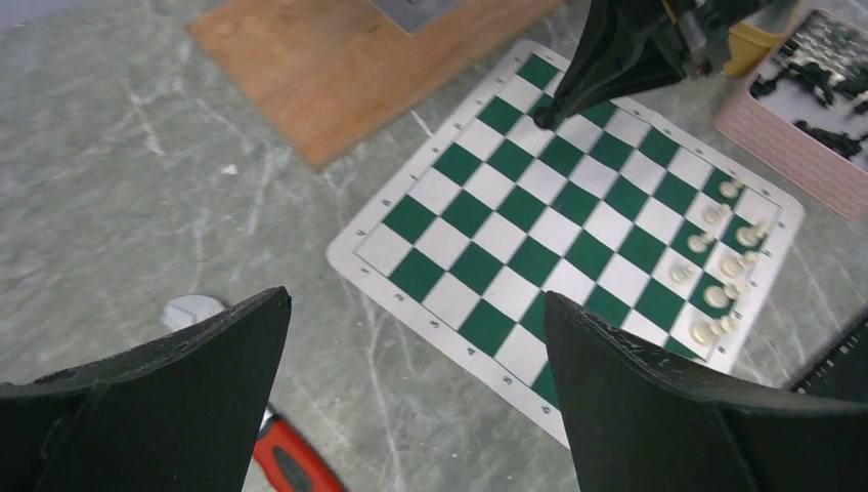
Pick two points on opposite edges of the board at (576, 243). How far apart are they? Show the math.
True size ≈ 33.4 cm
Edges: (433, 135), (732, 361)
Apparent size = sqrt((732 - 433)^2 + (361 - 135)^2) = 375 px
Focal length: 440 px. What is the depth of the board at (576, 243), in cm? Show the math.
Distance from the camera = focal length * true size / apparent size = 440 * 33.4 / 375 = 39.2 cm
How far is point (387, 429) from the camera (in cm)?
33.7
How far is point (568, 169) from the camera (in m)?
0.43
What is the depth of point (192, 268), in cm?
37.2
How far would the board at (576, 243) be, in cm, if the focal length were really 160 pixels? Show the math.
Distance from the camera = focal length * true size / apparent size = 160 * 33.4 / 375 = 14.3 cm
